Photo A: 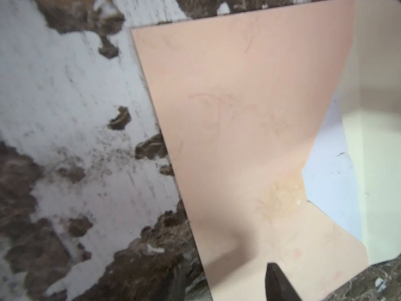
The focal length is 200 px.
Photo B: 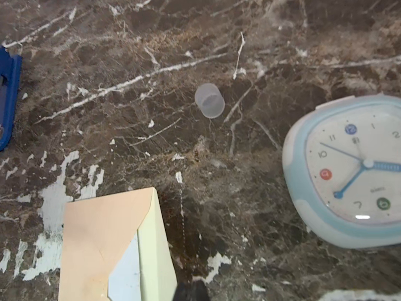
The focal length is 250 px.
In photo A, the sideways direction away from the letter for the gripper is left.
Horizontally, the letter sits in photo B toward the left.
